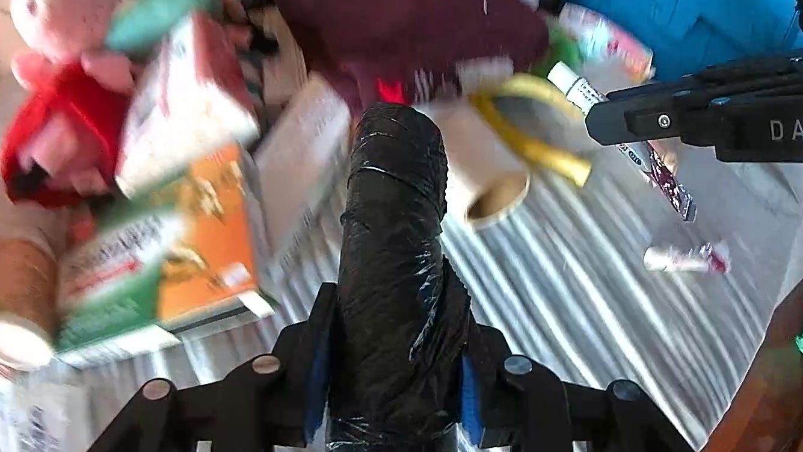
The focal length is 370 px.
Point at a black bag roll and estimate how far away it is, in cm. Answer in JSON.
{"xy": [393, 251], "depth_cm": 10.9}
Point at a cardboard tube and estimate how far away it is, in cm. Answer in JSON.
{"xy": [495, 179], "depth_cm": 19.3}
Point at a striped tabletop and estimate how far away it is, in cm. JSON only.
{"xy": [570, 275], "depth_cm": 19.8}
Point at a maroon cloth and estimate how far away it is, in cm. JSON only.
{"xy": [408, 23], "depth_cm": 24.9}
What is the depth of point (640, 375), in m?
0.157
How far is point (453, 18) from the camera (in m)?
0.245
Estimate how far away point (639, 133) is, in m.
0.138
